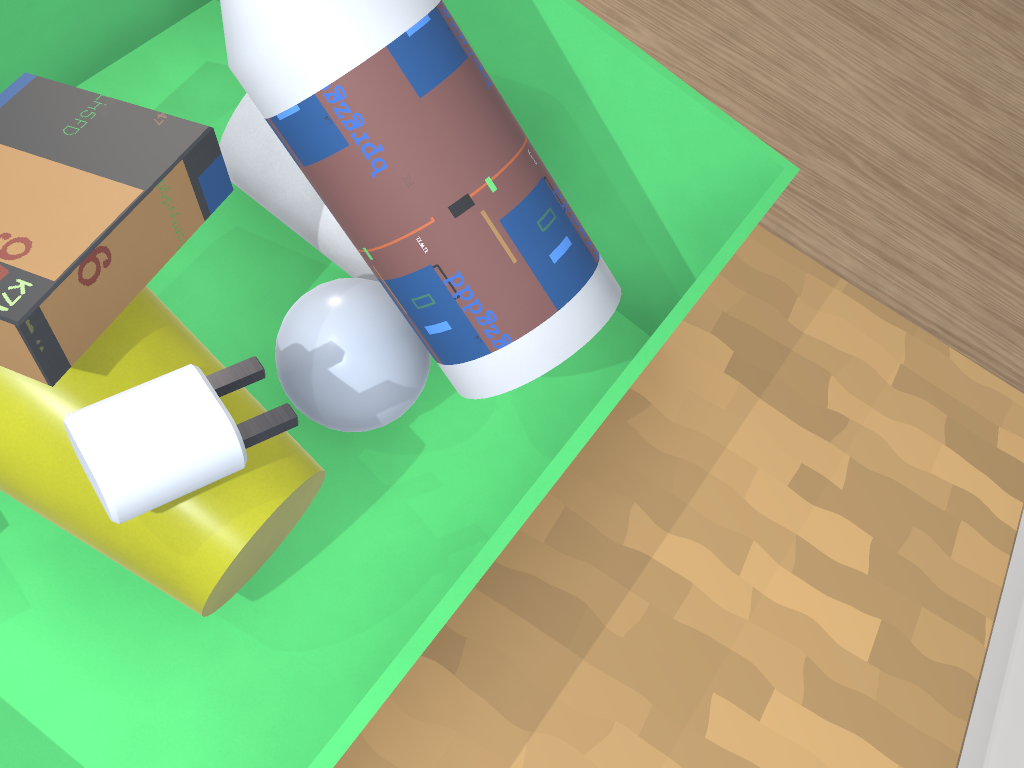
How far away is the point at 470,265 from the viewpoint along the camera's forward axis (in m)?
0.394

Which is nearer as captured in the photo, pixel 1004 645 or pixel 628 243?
pixel 628 243

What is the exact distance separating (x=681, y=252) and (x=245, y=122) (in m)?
0.179

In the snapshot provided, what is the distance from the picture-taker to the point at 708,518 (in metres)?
0.515

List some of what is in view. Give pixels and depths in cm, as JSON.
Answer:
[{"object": "box", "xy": [90, 213], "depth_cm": 34.7}]

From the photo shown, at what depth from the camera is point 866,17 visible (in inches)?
91.52

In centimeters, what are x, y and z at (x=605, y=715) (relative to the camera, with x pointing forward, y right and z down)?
(45.5, 3.4, 12.0)

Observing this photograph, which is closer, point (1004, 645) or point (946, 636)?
point (946, 636)

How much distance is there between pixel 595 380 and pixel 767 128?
164.5 centimetres

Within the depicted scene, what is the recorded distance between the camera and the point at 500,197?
392 millimetres

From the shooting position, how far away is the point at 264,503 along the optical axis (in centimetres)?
37.3

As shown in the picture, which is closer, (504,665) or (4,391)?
(4,391)

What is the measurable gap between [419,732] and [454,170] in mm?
191

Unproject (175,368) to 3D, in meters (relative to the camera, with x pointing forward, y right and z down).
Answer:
(0.381, -0.102, -0.005)

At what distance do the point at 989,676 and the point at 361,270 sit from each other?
0.346 meters

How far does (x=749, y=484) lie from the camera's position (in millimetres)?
530

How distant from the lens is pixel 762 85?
2.123m

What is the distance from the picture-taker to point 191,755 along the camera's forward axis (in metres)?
0.399
